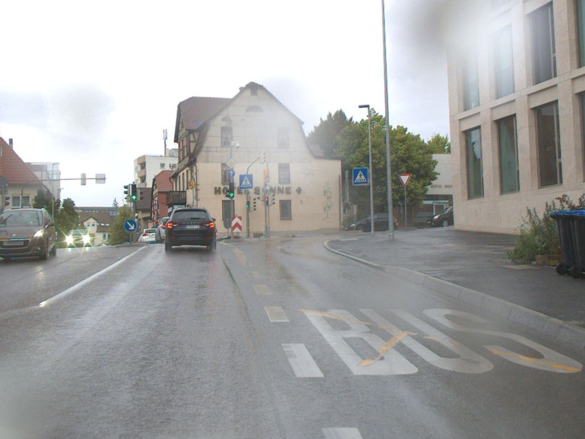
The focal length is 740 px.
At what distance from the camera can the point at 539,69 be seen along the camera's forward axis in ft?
102

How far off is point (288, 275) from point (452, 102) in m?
11.5

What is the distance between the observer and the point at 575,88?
2862cm

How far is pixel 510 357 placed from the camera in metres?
7.47

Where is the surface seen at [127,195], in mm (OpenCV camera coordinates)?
(-8642, -1167, 38635)

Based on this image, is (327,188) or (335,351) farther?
(327,188)

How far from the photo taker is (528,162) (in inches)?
1235

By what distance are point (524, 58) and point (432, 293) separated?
21310 mm

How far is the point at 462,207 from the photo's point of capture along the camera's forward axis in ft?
120

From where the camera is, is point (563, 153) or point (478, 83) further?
point (478, 83)

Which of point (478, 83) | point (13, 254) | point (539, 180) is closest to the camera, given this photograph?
point (13, 254)

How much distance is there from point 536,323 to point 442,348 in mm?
1943

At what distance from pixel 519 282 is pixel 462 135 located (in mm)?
24944

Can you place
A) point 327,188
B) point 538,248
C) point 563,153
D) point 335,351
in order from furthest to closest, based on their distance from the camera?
point 327,188 > point 563,153 > point 538,248 > point 335,351

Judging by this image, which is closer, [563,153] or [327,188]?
[563,153]

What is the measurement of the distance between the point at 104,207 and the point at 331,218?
33.9 metres

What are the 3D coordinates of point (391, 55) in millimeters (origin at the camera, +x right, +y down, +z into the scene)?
(4727, -7469, 35743)

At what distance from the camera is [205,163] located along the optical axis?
63.0m

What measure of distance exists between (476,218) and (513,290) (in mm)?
24057

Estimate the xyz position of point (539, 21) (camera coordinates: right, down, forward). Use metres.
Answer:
(10.05, -7.67, 30.76)

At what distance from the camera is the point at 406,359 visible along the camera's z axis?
7402 mm

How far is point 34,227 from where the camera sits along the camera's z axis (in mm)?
23498

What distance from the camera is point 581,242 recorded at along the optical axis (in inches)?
491
